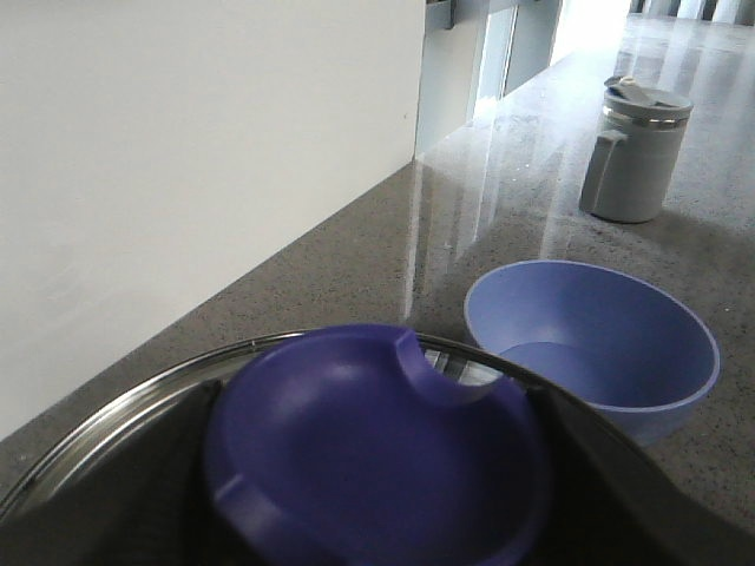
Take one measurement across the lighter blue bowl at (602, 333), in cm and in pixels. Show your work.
Real size: about 14.9 cm
Edges: (493, 271), (702, 398)
Size in the image = sqrt((702 - 493)^2 + (398 - 271)^2) = 245 px
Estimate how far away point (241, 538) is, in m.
0.084
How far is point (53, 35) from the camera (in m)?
0.304
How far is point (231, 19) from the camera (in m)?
0.411
